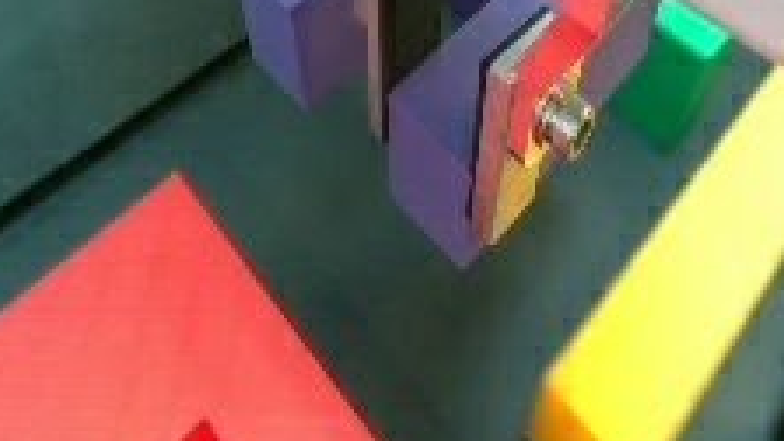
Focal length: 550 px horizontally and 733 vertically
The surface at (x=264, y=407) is 0.05 meters above the table.
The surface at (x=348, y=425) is 0.05 meters above the table.
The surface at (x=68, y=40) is 0.03 meters above the table.
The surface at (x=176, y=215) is 0.05 meters above the table.
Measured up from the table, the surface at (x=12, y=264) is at 0.00 meters.
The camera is 0.20 meters above the table.
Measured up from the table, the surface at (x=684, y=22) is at 0.05 meters.
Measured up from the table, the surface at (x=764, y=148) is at 0.04 meters.
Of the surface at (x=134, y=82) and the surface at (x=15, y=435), the surface at (x=15, y=435) is higher.
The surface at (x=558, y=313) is 0.00 meters above the table.
